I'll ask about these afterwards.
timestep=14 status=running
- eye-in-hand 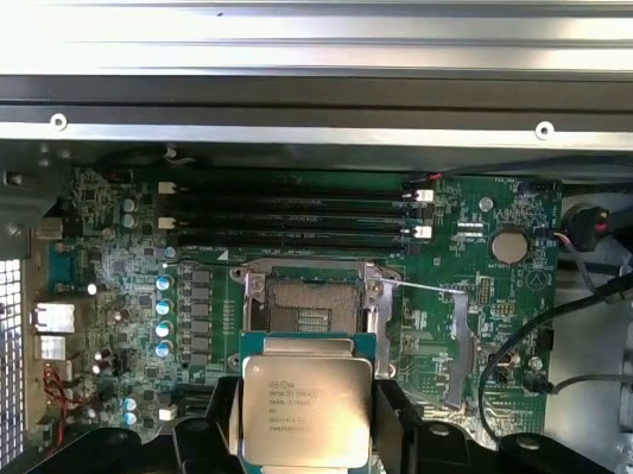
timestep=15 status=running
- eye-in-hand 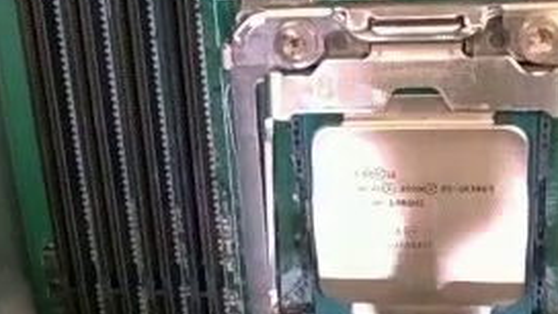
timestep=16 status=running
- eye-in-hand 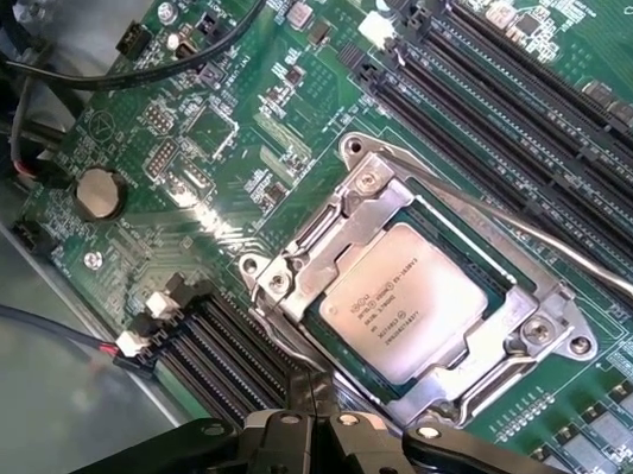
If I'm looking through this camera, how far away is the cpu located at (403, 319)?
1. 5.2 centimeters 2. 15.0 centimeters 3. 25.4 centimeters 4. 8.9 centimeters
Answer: 2
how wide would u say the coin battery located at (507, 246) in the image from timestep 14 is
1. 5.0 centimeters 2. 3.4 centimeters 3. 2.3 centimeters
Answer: 3
